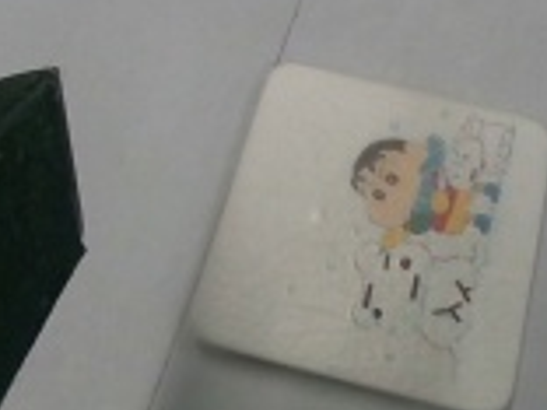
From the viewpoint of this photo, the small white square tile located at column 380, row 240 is 5.6 in away.
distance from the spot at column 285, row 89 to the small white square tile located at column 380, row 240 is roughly 1.4 in
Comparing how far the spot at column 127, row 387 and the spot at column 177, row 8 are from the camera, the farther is the spot at column 177, row 8.
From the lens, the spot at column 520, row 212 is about 5.6 in away.
